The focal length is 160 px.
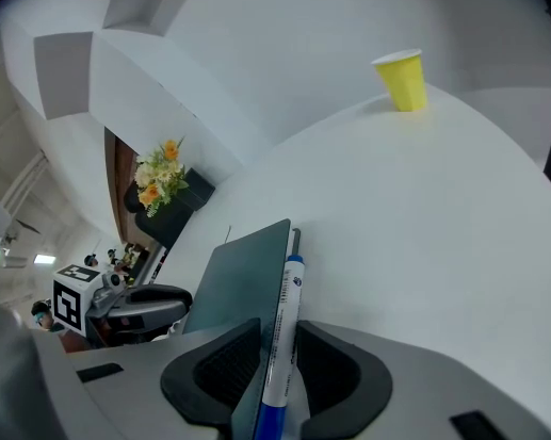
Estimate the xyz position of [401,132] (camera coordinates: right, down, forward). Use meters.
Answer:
(0.154, -0.113, 0.159)

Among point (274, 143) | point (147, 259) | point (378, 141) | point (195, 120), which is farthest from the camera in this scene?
point (147, 259)

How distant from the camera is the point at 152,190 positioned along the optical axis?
1.225 ft

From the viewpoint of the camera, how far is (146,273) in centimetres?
98.1

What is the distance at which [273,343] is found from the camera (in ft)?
0.311

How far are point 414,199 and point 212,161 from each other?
1.888 ft

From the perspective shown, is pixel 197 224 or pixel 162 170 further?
pixel 197 224

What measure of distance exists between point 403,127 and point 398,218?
151mm

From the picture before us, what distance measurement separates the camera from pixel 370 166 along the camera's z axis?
6.23 inches

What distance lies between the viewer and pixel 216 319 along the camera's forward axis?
132 mm

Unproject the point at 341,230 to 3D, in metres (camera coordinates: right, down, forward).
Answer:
(0.057, 0.009, 0.133)

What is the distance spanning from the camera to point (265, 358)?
90 millimetres

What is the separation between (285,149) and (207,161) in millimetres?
319

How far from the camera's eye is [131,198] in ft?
2.740

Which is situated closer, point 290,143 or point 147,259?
point 290,143

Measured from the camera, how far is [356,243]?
116 mm

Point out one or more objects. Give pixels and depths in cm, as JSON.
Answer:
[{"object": "marker pen", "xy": [280, 349], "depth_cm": 9.2}]

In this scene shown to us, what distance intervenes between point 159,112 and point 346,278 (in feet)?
2.149
